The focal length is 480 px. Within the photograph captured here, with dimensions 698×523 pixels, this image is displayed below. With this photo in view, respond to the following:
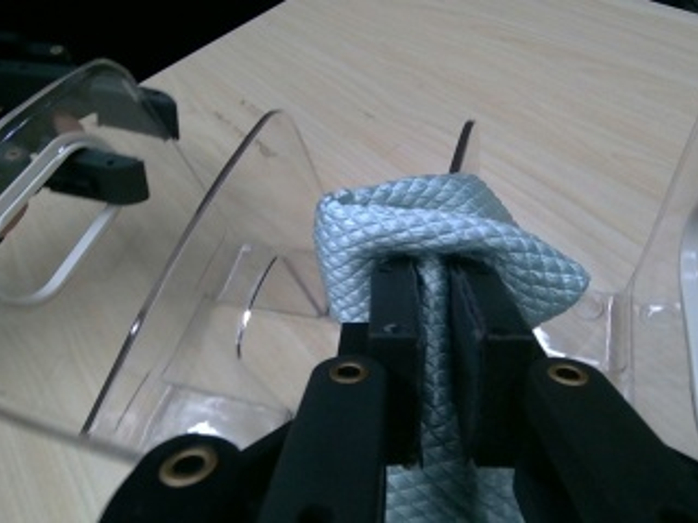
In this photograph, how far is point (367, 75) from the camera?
415mm

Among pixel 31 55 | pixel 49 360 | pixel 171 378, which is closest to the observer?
pixel 31 55

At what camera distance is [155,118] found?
0.785 ft

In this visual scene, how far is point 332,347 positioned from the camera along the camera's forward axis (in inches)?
10.49

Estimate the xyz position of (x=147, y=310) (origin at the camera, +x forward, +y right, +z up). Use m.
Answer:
(0.303, -0.124, -0.030)

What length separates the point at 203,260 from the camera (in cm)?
32.7

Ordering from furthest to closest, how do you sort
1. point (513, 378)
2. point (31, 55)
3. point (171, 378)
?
1. point (171, 378)
2. point (31, 55)
3. point (513, 378)

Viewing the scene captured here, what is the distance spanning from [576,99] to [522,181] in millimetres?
96

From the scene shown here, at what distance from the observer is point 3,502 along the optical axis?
0.846ft

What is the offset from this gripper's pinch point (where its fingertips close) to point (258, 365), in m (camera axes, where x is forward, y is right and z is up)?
(0.160, -0.067, -0.052)

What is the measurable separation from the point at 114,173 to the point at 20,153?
0.034 metres

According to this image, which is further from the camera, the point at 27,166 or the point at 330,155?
the point at 330,155

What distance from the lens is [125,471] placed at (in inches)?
9.92

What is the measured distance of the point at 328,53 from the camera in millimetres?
447

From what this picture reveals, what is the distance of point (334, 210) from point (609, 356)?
19.8cm

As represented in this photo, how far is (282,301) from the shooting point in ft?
0.961

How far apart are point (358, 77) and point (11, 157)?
0.949ft

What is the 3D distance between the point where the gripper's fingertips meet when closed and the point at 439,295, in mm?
18

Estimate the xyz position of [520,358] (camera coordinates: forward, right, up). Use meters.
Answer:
(0.069, 0.026, -0.015)

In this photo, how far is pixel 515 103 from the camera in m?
0.354

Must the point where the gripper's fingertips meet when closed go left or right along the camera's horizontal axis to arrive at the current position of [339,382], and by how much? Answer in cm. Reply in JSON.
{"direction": "left", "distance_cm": 1.8}

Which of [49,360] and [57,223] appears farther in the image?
[57,223]

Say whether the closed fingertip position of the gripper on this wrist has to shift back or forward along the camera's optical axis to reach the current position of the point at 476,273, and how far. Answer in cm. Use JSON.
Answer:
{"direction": "back", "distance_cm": 2.2}

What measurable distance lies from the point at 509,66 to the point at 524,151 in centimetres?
10.3

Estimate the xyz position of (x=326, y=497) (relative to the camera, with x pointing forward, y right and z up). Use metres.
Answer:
(0.048, -0.002, -0.024)

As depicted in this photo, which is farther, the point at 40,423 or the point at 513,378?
the point at 40,423
